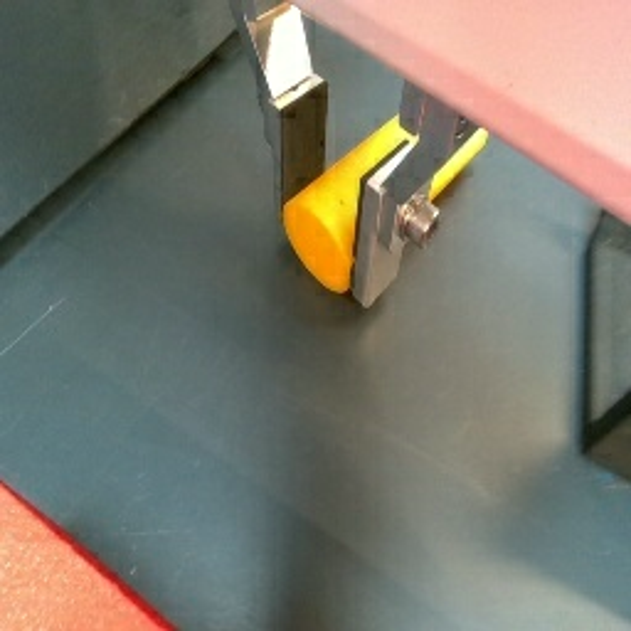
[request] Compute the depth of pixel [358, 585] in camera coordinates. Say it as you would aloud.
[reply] four inches
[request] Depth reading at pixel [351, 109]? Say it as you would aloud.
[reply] eight inches
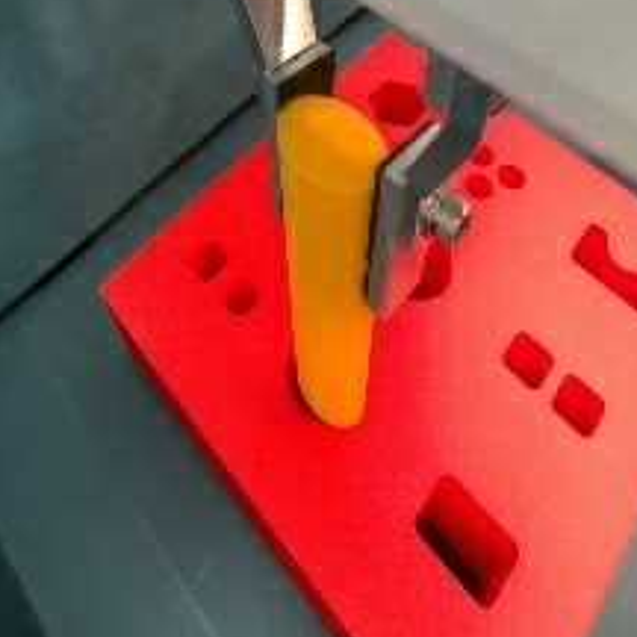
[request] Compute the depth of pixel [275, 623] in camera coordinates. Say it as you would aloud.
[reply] eight inches
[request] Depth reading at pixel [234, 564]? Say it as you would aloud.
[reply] nine inches
